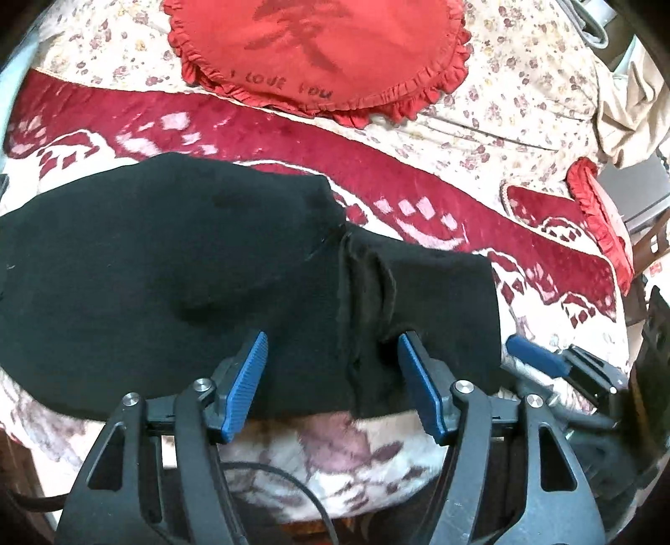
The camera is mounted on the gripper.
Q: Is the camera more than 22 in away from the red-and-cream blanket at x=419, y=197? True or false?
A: false
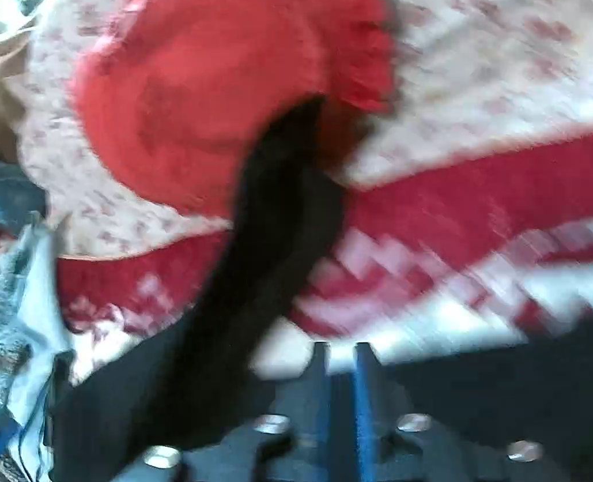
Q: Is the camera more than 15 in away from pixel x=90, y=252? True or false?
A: true
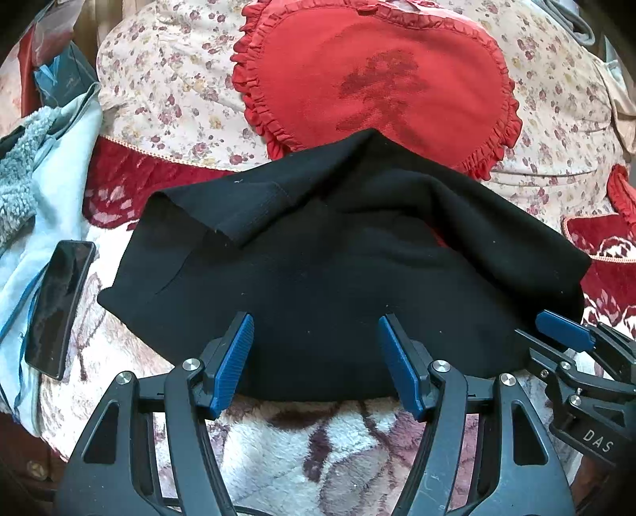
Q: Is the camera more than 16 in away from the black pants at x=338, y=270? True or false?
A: false
